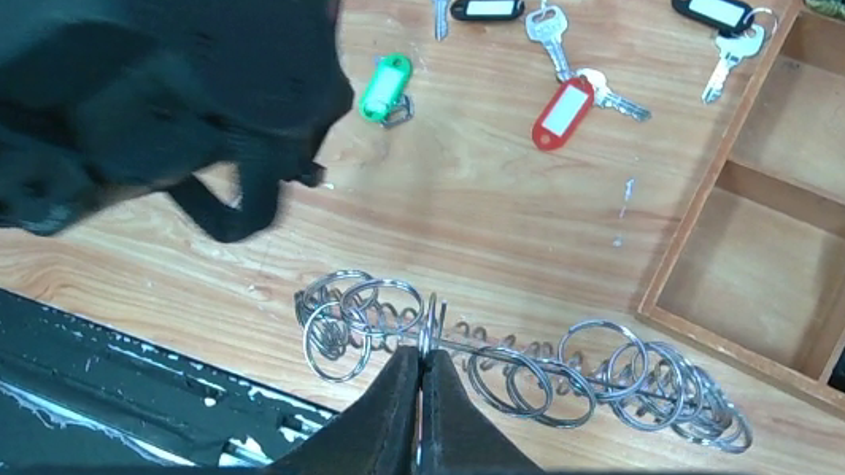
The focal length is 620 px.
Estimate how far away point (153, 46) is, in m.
0.13
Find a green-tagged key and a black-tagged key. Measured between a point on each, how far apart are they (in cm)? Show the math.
Green-tagged key: pixel (385, 89), depth ≈ 40.5 cm
Black-tagged key: pixel (470, 8), depth ≈ 39.8 cm
Difference across the image ≈ 7.5 cm
Depth difference = 40.5 - 39.8 = 0.7 cm
Total distance = √(difference across the image² + depth difference²) = √(7.5² + 0.7²) = 7.5 cm
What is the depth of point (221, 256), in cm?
42.5
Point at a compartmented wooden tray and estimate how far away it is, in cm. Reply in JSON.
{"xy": [837, 145], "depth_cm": 33.6}
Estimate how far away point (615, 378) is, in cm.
34.9
